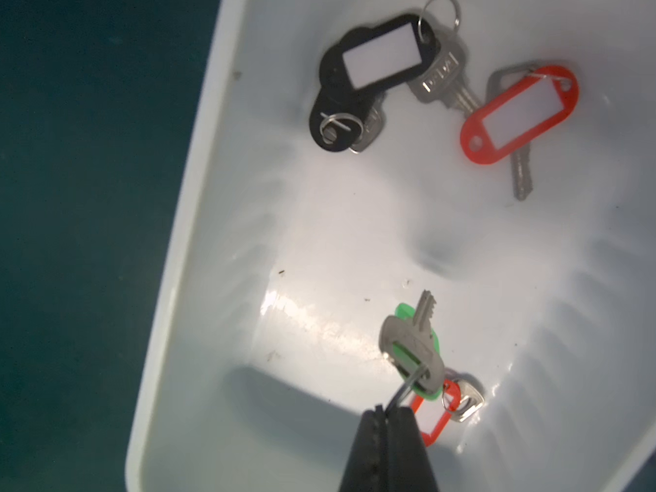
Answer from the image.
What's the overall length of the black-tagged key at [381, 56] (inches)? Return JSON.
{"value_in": 1.8}
